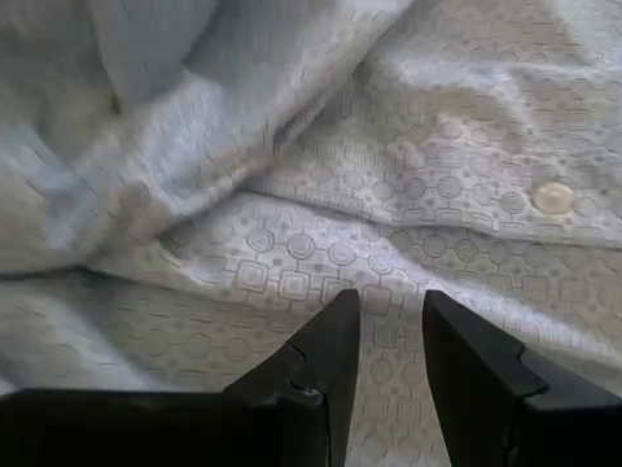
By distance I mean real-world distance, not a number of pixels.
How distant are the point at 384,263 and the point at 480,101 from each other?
64 mm

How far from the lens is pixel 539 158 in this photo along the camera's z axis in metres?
0.131

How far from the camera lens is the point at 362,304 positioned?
118mm

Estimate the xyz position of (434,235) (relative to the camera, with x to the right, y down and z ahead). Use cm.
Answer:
(3.9, 0.1, 12.8)

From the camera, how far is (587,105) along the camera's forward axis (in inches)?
5.29

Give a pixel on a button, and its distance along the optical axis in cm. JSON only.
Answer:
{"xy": [555, 199], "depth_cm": 12.7}

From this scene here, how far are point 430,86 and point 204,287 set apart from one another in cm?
9.5

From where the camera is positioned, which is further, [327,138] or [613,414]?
[327,138]

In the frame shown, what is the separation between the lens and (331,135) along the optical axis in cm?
13.7

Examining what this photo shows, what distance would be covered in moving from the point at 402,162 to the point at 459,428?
0.267 feet

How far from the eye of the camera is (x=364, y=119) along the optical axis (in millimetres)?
139

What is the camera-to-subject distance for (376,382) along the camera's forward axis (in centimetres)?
11.8

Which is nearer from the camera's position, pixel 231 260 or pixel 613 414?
pixel 613 414

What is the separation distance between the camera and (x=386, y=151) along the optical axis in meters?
0.134

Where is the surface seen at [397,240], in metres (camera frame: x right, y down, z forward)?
(0.027, 0.002, 0.128)

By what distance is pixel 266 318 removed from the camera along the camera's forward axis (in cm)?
12.1

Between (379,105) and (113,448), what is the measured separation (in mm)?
124

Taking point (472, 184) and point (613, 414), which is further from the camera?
point (472, 184)
